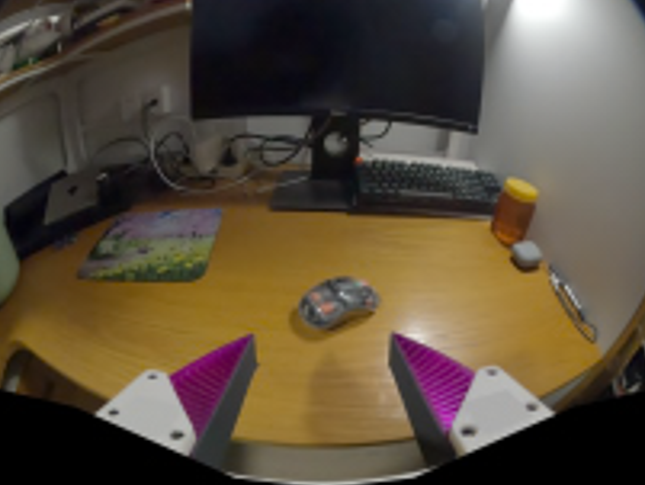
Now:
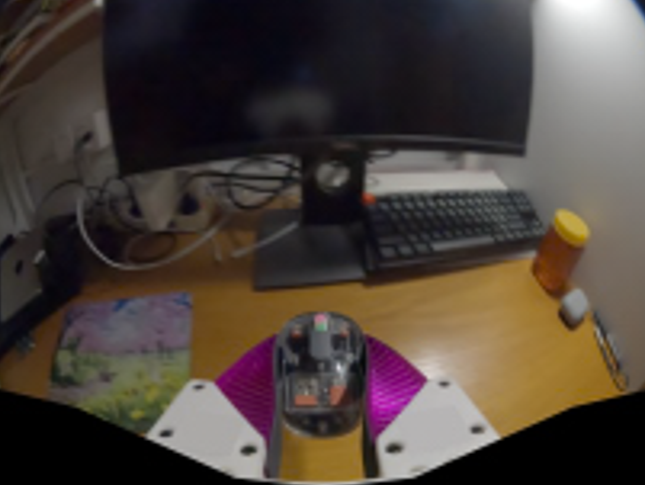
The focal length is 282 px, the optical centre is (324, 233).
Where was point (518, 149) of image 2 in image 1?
[473, 128]
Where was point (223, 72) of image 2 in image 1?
[268, 63]
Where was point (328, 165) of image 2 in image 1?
[333, 136]
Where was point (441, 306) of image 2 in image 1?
[402, 233]
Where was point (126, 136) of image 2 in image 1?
[201, 93]
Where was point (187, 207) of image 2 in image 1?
[228, 160]
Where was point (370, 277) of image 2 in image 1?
[353, 210]
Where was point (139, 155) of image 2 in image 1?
[208, 107]
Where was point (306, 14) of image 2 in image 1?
[319, 33]
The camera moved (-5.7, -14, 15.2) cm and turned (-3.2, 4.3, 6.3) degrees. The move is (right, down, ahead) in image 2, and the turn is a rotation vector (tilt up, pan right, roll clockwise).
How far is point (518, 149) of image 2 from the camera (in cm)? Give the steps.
Match in image 1: (473, 128)
Lens distortion: too large to triangulate
Depth by eye ~ 32.3 cm
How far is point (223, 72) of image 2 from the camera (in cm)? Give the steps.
Match in image 1: (268, 63)
Lens distortion: too large to triangulate
Depth by eye ~ 23.7 cm
